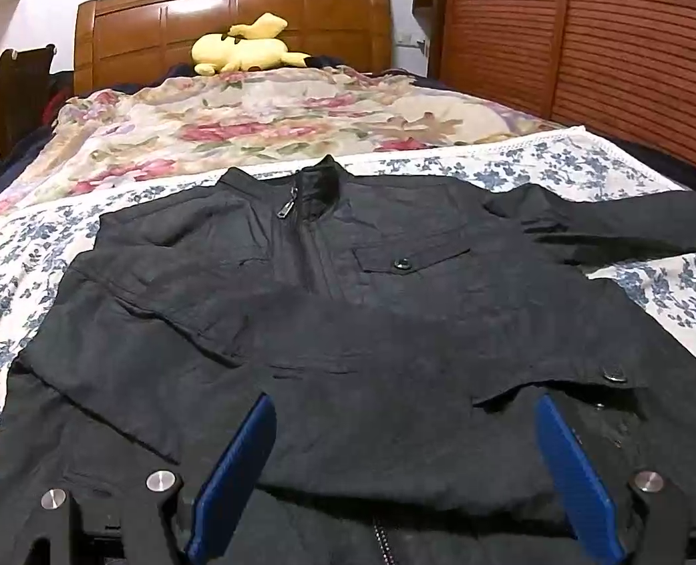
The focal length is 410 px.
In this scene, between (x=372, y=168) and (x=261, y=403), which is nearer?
(x=261, y=403)

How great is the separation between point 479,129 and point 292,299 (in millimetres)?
646

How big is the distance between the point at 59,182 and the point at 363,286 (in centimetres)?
67.1

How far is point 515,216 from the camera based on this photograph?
440 millimetres

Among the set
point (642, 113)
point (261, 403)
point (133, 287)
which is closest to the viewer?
point (261, 403)

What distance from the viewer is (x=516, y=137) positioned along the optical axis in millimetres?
716

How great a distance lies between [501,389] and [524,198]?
0.959ft

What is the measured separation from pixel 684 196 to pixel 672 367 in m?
0.408

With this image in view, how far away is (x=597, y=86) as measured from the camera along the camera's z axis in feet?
2.618

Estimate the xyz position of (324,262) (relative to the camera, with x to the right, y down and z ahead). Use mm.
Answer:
(-22, -19, 390)

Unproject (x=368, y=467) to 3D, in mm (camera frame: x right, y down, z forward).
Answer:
(8, 95, 197)

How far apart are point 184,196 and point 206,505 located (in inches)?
18.33

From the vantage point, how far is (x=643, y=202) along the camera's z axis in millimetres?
473

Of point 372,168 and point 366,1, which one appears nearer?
point 372,168

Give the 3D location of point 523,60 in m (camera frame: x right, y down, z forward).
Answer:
(0.505, -0.682, 1.036)

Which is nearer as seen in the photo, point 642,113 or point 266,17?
point 642,113

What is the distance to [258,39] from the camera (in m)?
1.408

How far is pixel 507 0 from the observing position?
1.024 m

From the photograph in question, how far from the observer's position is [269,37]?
4.665 feet

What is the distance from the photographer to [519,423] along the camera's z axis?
0.212 metres

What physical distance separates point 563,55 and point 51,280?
1193 millimetres

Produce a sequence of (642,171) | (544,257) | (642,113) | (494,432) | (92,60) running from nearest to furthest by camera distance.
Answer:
(494,432), (544,257), (642,171), (642,113), (92,60)

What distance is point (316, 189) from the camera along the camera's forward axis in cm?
48.5
